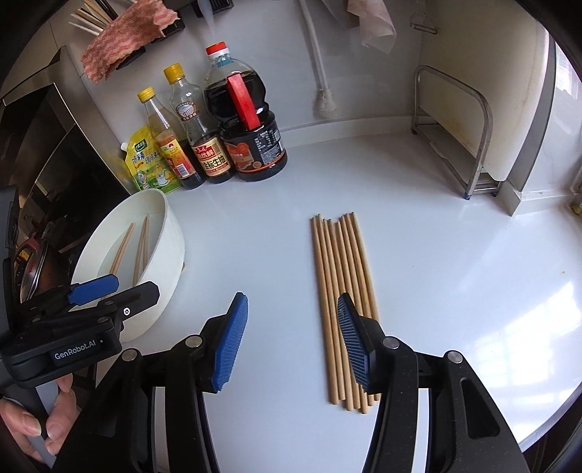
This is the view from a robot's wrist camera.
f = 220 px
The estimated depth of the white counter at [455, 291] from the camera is 208 millimeters.
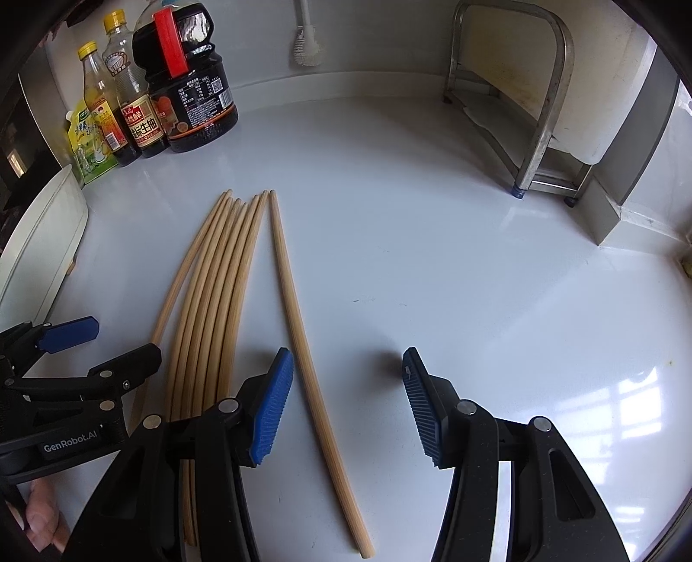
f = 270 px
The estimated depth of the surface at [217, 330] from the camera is 133 millimeters.
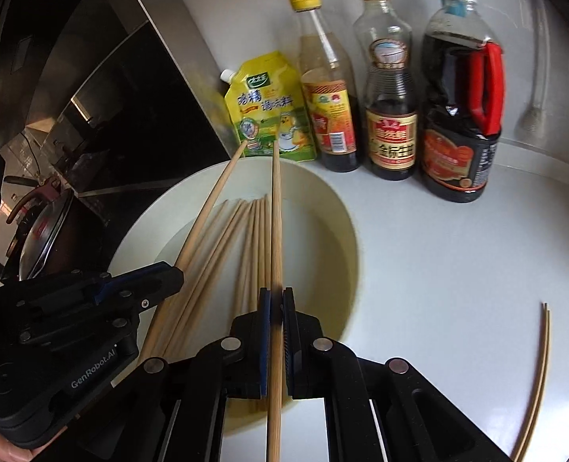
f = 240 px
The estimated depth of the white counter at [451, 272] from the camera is 206 millimeters.
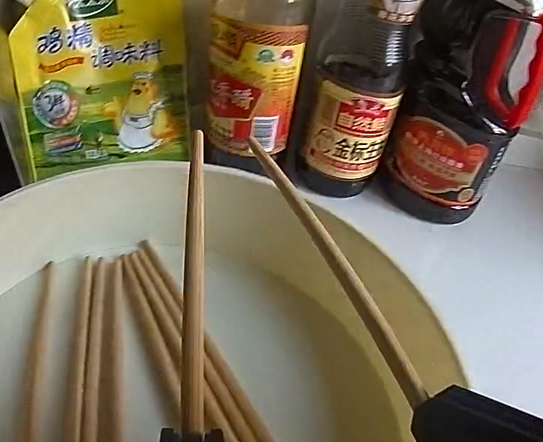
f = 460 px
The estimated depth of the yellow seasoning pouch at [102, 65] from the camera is 308 millimeters.
